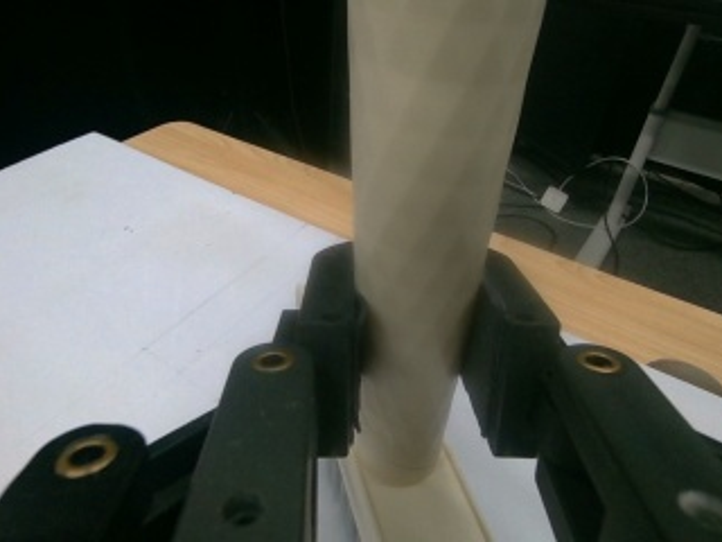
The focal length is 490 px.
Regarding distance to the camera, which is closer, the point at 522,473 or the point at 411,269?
the point at 411,269

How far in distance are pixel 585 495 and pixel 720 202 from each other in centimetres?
190.6

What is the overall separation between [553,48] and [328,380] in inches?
64.01

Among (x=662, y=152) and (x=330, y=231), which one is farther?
(x=662, y=152)

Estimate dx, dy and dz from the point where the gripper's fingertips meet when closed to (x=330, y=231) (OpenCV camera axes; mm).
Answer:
(-34, -38, 282)

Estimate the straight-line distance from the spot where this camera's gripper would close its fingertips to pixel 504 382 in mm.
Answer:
38

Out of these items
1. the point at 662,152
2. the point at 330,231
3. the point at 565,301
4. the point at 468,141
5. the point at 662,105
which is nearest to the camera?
the point at 468,141

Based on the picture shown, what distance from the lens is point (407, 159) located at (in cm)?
6.6

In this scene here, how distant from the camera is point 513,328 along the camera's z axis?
0.248 feet

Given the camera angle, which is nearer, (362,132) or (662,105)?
(362,132)

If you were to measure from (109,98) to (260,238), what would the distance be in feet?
3.379

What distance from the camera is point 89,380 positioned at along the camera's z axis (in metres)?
0.264

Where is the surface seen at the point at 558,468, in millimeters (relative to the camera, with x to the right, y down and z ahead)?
(30, 30, 73)

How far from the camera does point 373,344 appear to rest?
0.302 feet

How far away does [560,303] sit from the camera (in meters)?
0.337

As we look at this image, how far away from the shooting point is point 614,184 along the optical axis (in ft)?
4.792

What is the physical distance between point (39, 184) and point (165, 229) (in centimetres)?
13.7

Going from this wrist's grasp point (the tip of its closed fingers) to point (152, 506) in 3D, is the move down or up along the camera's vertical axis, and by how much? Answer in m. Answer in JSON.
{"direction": "down", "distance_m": 0.023}

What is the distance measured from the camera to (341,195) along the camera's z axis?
43.6 centimetres

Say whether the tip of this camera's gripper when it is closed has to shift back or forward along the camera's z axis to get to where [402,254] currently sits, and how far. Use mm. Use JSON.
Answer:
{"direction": "back", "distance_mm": 36}

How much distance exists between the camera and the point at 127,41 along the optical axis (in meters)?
1.158

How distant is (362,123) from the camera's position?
0.221 ft

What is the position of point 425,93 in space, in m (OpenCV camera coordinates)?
(0.008, -0.022, 0.059)

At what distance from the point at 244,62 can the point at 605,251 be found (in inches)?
46.76

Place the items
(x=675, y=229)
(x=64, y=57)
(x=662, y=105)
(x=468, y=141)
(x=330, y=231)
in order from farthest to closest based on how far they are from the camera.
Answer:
(x=675, y=229) > (x=662, y=105) > (x=64, y=57) > (x=330, y=231) > (x=468, y=141)

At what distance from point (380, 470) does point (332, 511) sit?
8.5 cm

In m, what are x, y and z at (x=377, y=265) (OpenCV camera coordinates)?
(0.003, -0.001, 0.080)
